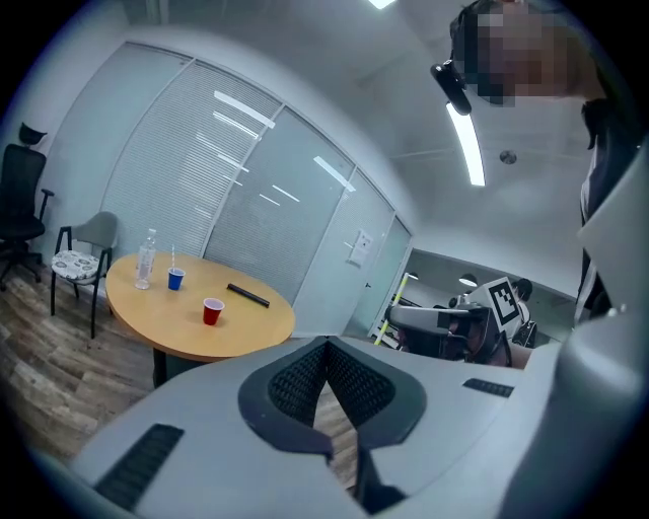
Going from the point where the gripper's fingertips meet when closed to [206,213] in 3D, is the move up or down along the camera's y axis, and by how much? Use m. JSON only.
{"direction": "up", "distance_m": 0.447}

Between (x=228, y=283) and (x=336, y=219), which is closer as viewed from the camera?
(x=228, y=283)

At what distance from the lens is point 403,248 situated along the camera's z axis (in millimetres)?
2872

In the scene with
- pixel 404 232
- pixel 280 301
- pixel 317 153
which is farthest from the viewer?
pixel 404 232

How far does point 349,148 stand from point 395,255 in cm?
202.4

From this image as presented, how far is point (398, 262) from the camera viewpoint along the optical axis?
286.5 cm

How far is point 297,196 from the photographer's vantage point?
58.83 inches

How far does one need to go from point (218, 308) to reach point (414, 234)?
345.0 centimetres

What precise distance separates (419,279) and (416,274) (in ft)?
0.77

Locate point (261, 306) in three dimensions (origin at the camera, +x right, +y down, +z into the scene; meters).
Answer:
(-0.350, 0.261, 0.788)

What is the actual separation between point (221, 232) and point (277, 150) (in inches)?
36.75

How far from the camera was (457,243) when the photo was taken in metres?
2.35

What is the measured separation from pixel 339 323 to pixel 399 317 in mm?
2361

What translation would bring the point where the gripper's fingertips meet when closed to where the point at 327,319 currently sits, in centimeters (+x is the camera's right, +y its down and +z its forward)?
(2.4, 83.2, 203.8)

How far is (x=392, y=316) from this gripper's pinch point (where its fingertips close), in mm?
105

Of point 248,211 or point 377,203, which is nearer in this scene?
point 248,211

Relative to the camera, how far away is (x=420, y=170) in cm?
238.9

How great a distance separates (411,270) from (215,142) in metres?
6.30

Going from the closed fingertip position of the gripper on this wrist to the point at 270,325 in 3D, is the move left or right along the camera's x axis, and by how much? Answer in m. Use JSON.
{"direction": "left", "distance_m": 0.258}

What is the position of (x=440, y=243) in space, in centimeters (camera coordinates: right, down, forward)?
(227.9, -30.7, 259.3)

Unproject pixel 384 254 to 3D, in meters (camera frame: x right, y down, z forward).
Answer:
(1.037, -0.076, 2.545)

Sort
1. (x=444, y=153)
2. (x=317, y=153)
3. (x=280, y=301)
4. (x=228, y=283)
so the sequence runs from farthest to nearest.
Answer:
(x=444, y=153) → (x=317, y=153) → (x=280, y=301) → (x=228, y=283)

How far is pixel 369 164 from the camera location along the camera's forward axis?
1.92m

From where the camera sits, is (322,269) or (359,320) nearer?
(322,269)

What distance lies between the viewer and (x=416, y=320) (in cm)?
16.3

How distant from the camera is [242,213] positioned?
1.25 metres

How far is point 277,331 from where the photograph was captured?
0.62 metres
